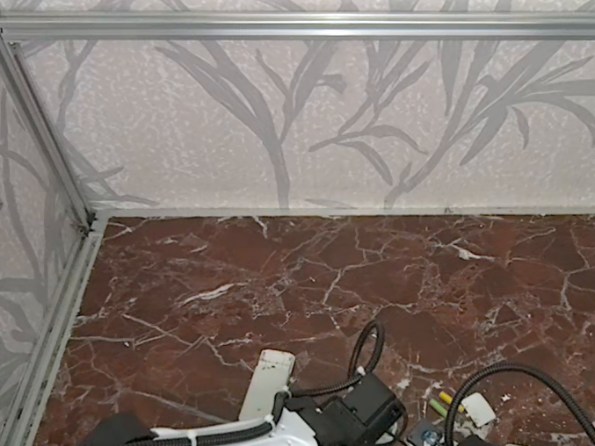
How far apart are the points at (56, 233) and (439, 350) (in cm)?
74.6
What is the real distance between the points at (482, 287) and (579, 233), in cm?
23.6
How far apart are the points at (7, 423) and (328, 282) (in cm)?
56.1
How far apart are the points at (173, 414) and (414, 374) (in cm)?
37.7
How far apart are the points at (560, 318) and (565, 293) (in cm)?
5.5
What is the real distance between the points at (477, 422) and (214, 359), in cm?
42.7
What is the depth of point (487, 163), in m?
1.213
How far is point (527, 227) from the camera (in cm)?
123.7
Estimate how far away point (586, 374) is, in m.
1.027
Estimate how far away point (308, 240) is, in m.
1.212
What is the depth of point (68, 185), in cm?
120.0
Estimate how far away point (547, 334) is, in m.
1.075
